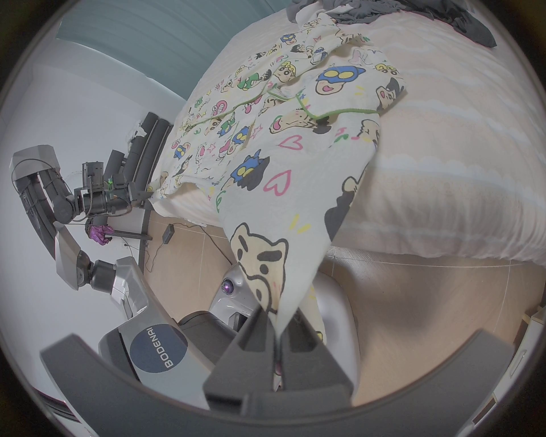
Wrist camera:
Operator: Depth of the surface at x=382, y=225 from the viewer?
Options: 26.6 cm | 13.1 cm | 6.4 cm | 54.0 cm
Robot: 13.1 cm
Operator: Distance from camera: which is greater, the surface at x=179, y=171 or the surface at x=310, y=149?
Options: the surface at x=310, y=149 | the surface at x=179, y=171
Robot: the surface at x=179, y=171
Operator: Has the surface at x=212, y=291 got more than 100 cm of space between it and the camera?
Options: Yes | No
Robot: No
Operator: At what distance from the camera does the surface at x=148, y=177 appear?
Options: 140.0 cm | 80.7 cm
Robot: 140.0 cm
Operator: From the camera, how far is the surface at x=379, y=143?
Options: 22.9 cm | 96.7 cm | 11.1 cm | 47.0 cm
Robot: 11.1 cm
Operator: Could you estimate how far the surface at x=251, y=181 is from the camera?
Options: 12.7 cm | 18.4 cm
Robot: 12.7 cm
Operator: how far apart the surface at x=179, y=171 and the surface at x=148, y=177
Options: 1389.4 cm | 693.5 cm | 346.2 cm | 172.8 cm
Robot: 172.8 cm
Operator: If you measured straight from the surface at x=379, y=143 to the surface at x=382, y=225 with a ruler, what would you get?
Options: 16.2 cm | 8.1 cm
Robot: 8.1 cm
